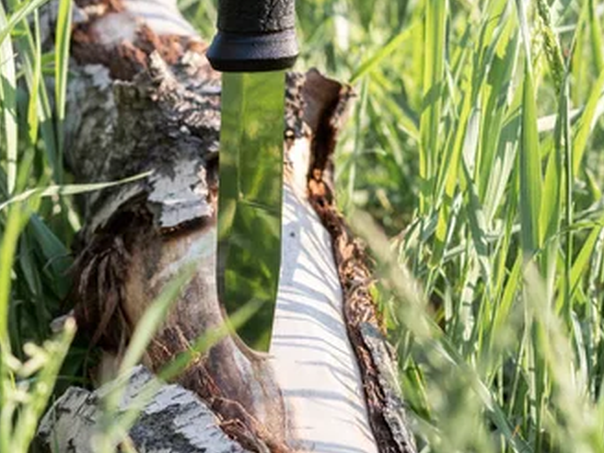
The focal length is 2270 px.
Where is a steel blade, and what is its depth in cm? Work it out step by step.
Position in the image: (253, 199)
Edges: (253, 74), (253, 347)
Size in pixels = 347 − 74 = 273 px
Actual size ≈ 9.8 cm
Distance from the camera = focal length × actual size ÷ size in pixels = 2270 × 9.8 ÷ 273 = 81.5 cm
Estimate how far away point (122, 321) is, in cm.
88.5
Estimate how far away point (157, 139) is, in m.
0.94
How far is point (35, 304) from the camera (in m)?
0.95
